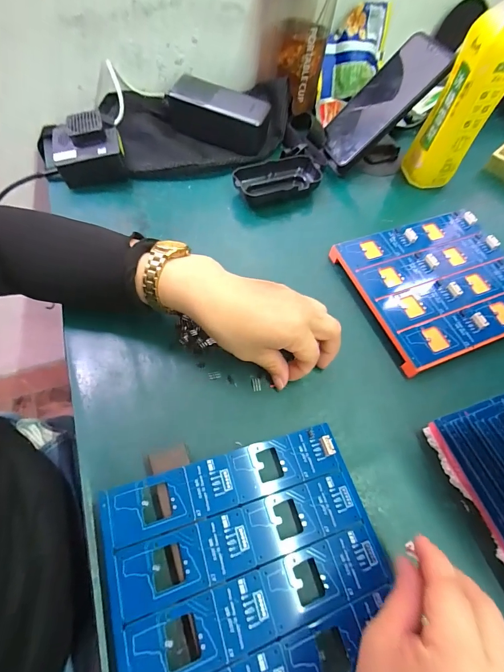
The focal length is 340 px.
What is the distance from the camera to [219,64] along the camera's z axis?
1.592 ft

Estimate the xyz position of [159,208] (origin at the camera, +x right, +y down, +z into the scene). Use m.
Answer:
(-0.121, -0.166, 0.444)

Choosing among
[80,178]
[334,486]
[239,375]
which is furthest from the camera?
[80,178]

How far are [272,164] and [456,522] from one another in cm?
42.4

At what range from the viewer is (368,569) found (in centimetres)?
25.0

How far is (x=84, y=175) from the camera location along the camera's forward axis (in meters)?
0.409

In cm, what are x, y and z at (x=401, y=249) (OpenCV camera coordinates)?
(17.1, -9.8, 38.9)

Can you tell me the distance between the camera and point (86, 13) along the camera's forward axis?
409 millimetres

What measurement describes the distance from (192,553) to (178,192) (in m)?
0.403

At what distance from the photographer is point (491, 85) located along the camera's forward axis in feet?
1.165

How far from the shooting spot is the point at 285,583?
0.235 m

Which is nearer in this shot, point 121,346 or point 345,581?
point 345,581

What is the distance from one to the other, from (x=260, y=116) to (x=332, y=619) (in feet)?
1.703

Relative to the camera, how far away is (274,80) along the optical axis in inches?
18.56

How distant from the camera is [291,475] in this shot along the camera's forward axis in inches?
10.74

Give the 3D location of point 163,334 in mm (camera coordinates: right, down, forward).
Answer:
(-87, -1, 335)

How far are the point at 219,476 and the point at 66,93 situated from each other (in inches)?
21.27

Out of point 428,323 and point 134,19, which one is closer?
point 428,323

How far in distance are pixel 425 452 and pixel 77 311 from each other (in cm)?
35.1

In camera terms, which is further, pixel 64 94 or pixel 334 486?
pixel 64 94

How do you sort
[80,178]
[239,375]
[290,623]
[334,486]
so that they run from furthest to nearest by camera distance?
[80,178]
[239,375]
[334,486]
[290,623]

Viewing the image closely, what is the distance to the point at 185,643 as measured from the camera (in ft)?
0.738

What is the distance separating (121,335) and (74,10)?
0.400 m
